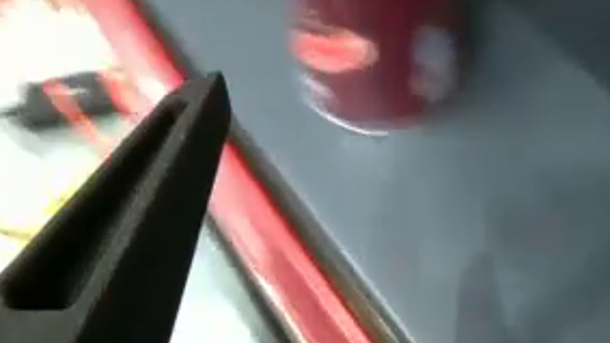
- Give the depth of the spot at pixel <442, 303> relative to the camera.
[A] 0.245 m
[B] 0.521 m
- [A]
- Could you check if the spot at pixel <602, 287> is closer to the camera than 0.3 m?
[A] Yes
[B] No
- [A]
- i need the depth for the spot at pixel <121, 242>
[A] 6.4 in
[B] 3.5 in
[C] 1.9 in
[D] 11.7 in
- [B]
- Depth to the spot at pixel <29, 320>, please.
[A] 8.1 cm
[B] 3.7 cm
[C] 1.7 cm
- [A]
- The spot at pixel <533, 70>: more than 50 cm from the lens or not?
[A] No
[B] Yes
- [A]
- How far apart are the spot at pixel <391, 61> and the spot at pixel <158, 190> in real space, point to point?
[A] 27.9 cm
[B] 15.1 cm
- [B]
